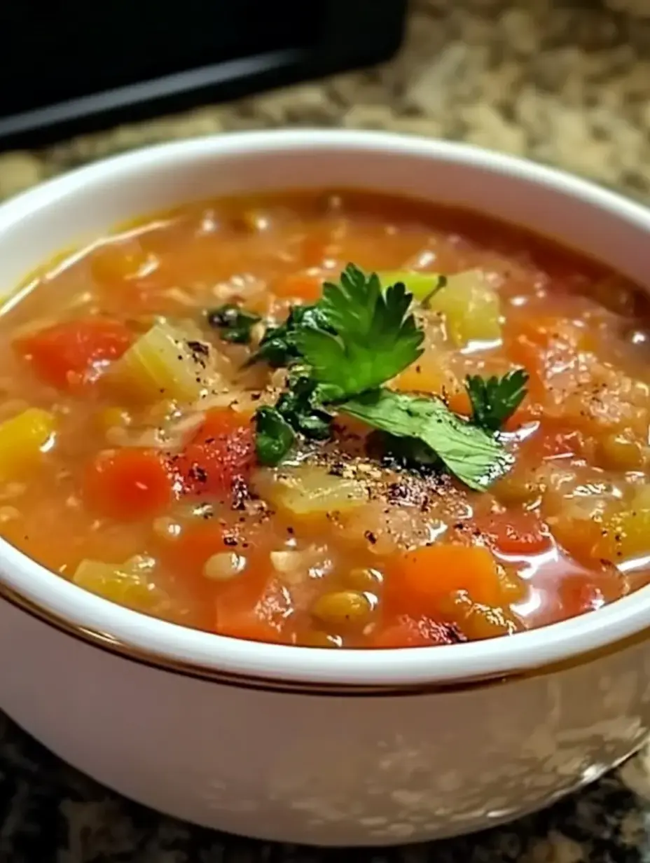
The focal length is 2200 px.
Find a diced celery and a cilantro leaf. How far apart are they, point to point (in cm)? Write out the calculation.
Diced celery: at (309, 490), depth ≈ 37.6 cm
Cilantro leaf: at (435, 432), depth ≈ 38.3 cm
Difference in the image plane ≈ 2.4 cm
Depth difference = 38.3 - 37.6 = 0.7 cm
Total distance = sqrt(difference in the image plane^2 + depth difference^2) = sqrt(2.4^2 + 0.7^2) = 2.5 cm
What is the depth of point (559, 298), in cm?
43.8
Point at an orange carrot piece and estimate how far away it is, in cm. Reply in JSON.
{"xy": [445, 576], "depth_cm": 35.9}
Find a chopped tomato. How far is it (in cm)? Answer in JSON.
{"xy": [74, 349], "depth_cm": 41.1}
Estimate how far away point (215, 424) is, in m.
0.39
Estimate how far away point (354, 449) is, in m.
0.39
